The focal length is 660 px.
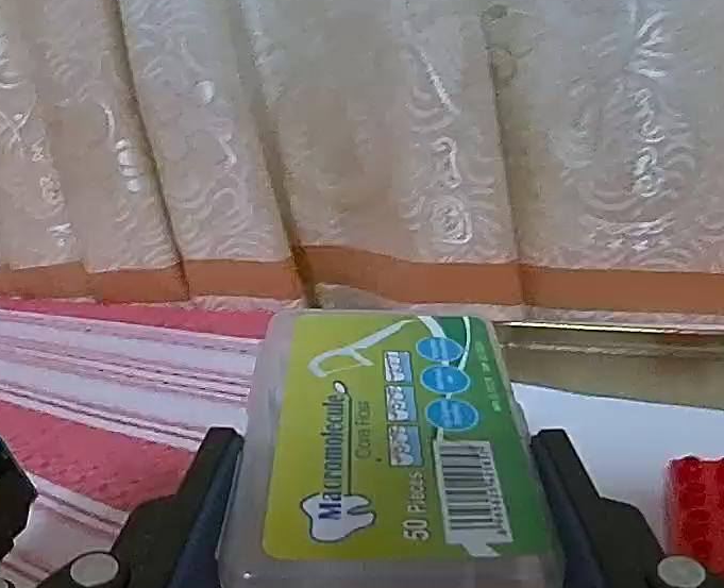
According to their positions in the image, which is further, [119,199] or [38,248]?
[38,248]

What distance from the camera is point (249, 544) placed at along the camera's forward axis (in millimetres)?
92

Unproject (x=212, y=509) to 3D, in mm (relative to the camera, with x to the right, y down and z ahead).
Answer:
(-23, 33, 95)

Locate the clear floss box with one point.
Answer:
(392, 479)

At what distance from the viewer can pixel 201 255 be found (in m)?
0.465

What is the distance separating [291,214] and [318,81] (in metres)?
0.100

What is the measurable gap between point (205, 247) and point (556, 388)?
0.269 meters

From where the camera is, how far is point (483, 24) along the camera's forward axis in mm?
367

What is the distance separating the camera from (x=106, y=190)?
468 mm

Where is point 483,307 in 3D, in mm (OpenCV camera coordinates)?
(80, 9, 429)

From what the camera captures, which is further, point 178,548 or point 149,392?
point 149,392

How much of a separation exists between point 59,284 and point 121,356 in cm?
15.1

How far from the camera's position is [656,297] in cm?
39.7

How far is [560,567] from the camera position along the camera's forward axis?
0.088 metres

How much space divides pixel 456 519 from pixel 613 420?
223mm

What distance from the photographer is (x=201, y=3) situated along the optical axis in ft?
1.239

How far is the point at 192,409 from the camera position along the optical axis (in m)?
0.357

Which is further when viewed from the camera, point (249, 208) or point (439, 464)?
point (249, 208)
